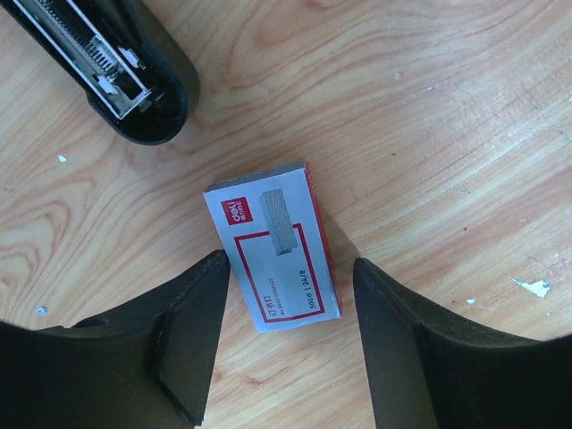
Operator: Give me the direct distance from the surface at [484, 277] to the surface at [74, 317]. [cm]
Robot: The segment joining the surface at [484, 277] and the surface at [74, 317] has a length of 20 cm.
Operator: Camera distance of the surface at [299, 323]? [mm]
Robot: Looking through the camera, the surface at [299, 323] is about 150 mm away.
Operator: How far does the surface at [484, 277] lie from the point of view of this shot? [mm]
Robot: The z-distance from the camera to the surface at [484, 277] is 152 mm.
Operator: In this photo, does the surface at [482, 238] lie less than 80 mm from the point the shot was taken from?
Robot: no
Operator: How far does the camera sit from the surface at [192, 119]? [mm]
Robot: The camera is separated from the surface at [192, 119] by 129 mm.
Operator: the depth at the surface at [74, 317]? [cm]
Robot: The surface at [74, 317] lies at roughly 17 cm from the camera.
